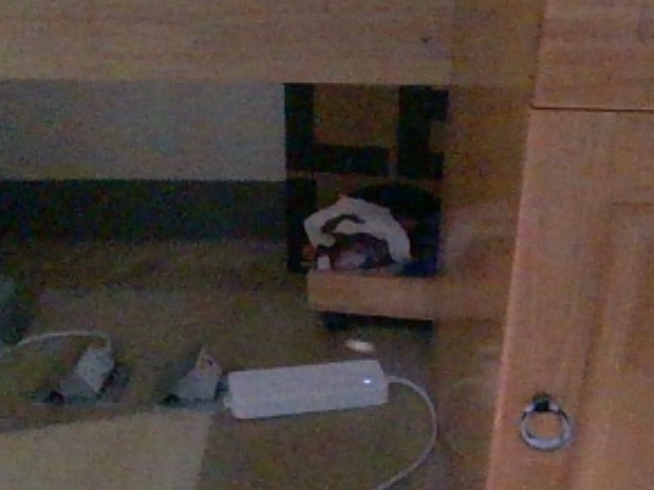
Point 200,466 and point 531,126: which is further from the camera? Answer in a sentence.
Point 200,466 sits farther back.

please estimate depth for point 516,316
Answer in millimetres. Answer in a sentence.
I'd estimate 670 millimeters.

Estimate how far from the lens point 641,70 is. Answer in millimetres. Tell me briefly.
599 millimeters or so.

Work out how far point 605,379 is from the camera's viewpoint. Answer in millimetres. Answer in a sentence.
It's about 698 millimeters away.

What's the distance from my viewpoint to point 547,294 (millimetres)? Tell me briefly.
Roughly 671 millimeters.

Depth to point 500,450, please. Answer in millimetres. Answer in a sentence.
The camera is 722 millimeters from point 500,450.

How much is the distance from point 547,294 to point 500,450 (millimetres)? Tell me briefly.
approx 144 millimeters

